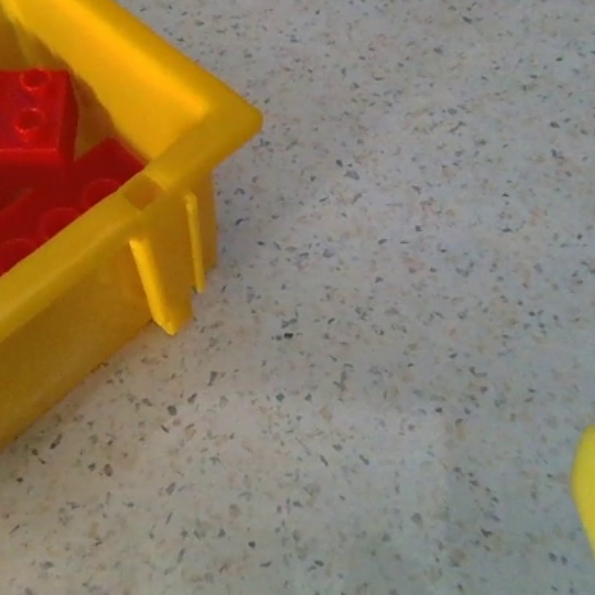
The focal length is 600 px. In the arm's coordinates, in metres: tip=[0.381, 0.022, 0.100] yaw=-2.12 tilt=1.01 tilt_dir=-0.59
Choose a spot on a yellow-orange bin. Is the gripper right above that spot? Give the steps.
Yellow-orange bin: at (84, 306)
Going straight down, the gripper lands at: (256, 521)
Offset right in the picture ~ -0.043 m
Offset up in the picture ~ 0.042 m
Picture right, in the arm's axes = (cos(yaw), sin(yaw)) = (cos(-2.12), sin(-2.12)) = (-0.522, -0.853)
Picture up, in the arm's axes = (-sin(yaw), cos(yaw)) = (0.853, -0.522)
Move = offset right * picture right + offset up * picture up = -0.043 * (-0.522, -0.853) + 0.042 * (0.853, -0.522) = (0.058, 0.015) m
New position = tip + move = (0.381, 0.022) + (0.058, 0.015) = (0.439, 0.037) m
Distance to move = sqrt(0.058**2 + 0.015**2) = 0.060 m
Lined up (within 0.02 m)? 0.060 >= 0.02, so no
